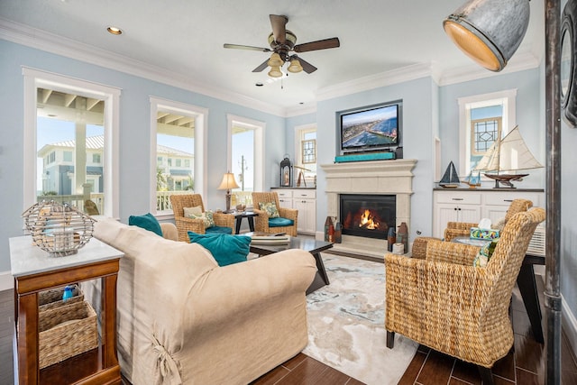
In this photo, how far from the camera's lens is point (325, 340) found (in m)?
1.98

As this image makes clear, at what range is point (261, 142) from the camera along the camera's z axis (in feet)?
20.3

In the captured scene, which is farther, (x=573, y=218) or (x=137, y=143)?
(x=137, y=143)

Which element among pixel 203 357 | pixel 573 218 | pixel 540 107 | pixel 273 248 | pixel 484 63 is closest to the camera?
pixel 484 63

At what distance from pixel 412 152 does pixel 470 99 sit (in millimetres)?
1138

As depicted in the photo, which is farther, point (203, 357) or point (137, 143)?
point (137, 143)

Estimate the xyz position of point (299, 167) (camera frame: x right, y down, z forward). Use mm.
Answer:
(255, -572, 6438)

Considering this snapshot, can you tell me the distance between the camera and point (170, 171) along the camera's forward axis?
482cm

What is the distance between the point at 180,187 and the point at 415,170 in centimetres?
388

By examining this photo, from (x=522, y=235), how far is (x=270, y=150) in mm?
5363

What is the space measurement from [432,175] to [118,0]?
433 cm

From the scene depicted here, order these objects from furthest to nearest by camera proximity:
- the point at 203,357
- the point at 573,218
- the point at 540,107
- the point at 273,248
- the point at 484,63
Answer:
the point at 540,107 → the point at 273,248 → the point at 573,218 → the point at 203,357 → the point at 484,63

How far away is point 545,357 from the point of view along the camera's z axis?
2.51 feet

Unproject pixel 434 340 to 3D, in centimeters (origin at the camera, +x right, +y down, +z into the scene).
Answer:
(83, 84, 162)

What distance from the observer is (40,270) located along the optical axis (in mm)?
1204

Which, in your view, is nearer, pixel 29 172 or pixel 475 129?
pixel 29 172

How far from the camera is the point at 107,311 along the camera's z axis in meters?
1.44

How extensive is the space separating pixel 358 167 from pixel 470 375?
350 centimetres

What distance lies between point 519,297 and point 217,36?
4279 mm

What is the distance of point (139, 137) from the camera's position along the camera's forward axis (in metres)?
4.19

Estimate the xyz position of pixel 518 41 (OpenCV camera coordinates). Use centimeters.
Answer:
(66, -44, 82)

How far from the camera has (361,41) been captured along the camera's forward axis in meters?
3.55

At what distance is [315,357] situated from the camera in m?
1.79
